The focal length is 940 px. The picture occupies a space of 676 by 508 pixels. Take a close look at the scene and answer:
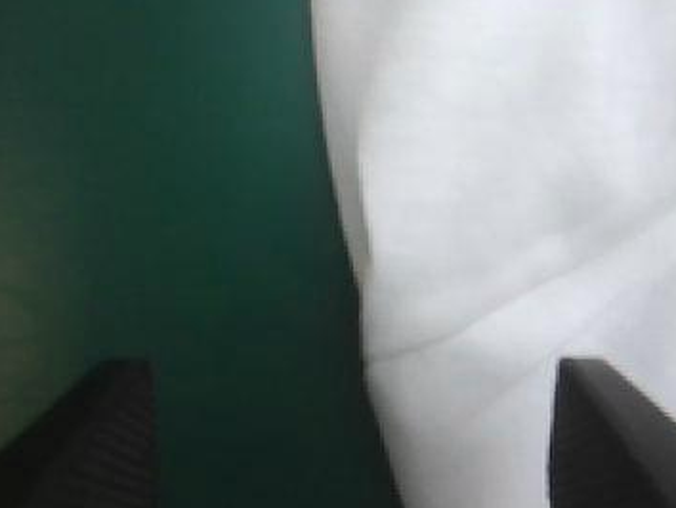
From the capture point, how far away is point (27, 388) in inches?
5.99

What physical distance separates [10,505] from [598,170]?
103 millimetres

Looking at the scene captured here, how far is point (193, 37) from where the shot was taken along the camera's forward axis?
0.150 meters

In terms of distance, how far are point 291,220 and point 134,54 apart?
0.120ft

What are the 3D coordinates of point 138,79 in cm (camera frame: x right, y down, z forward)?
(-3.2, -2.8, 15.0)

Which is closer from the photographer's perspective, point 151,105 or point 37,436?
point 37,436

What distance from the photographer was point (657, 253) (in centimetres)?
15.5

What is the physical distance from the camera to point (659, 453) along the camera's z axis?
0.093 metres

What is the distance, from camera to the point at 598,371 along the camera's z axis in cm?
11.2

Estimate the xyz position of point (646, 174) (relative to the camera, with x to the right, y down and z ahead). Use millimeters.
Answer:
(50, -13, 152)

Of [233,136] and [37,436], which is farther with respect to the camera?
[233,136]

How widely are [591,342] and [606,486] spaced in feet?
0.187

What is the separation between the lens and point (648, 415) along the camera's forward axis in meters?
0.100

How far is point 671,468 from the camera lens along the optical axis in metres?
0.090

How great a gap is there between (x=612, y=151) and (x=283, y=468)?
0.073 m

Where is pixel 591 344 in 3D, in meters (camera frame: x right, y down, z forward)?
(0.041, 0.015, 0.154)

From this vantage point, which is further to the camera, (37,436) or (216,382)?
(216,382)

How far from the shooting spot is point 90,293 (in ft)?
0.497

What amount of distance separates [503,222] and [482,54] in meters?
0.028

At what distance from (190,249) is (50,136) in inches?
1.12

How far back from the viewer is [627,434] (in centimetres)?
9.7
